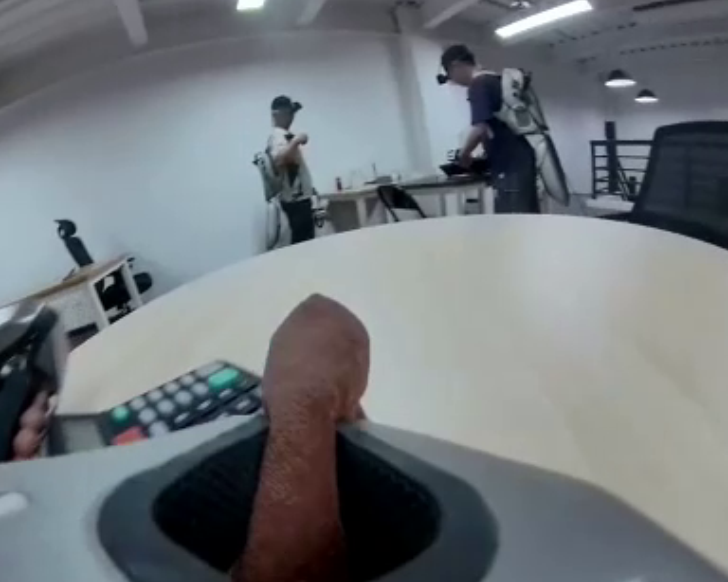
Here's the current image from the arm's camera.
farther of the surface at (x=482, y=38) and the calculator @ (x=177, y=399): surface at (x=482, y=38)
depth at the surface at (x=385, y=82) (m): 3.21
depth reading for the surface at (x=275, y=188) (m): 2.23
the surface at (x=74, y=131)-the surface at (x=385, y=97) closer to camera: surface at (x=74, y=131)
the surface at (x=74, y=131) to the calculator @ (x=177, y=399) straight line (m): 3.59
